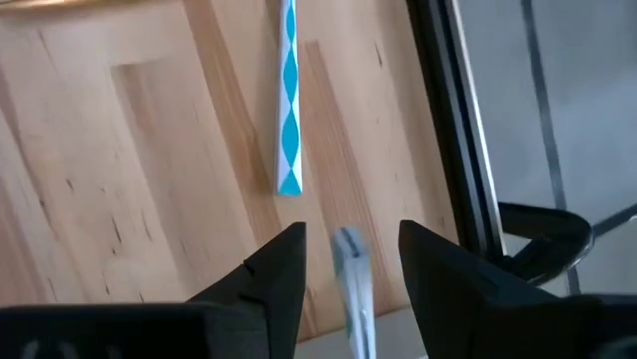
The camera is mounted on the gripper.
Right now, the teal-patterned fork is 9.2 cm from the gripper tips.
